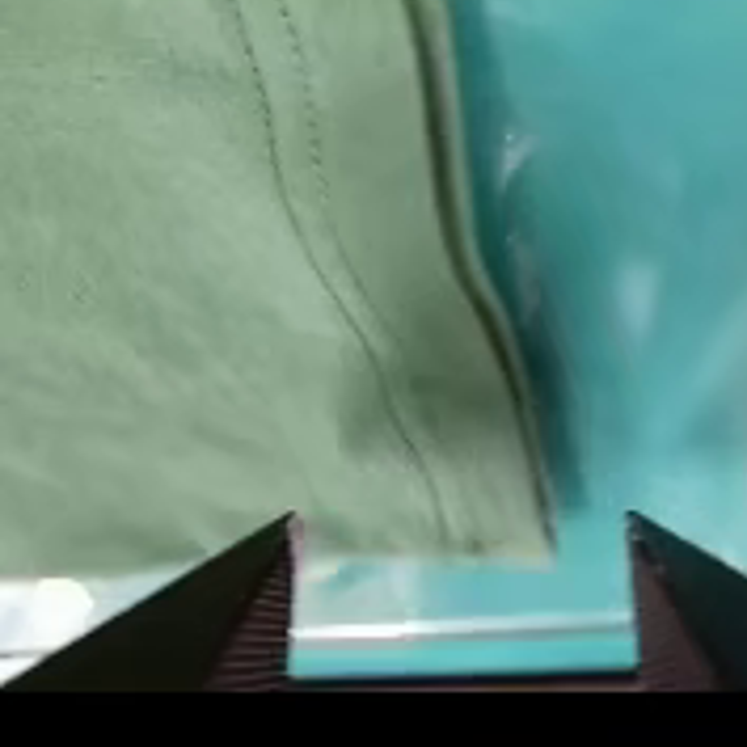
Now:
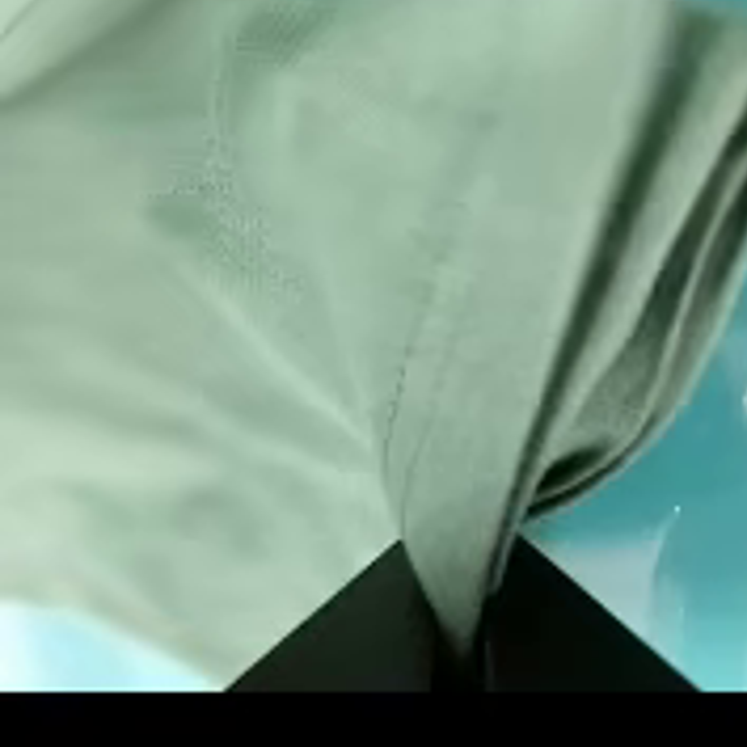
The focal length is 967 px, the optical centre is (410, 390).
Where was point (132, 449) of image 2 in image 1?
out of view
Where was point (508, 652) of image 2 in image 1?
on the gripper
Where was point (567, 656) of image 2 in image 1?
on the gripper
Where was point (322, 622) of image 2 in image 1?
on the gripper
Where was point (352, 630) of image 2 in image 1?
on the gripper
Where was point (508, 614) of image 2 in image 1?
on the gripper
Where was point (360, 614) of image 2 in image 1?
on the gripper
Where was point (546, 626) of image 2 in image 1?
on the gripper
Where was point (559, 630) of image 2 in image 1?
on the gripper
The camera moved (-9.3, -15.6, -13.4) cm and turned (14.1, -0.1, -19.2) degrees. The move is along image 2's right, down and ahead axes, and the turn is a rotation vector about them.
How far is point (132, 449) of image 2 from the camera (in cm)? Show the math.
Same point in image 1: out of view, so can't triangulate
Depth ≈ 23.6 cm
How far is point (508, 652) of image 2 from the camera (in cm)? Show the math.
Same point in image 1: it moves with the camera, so can't triangulate
Depth ≈ 11.6 cm
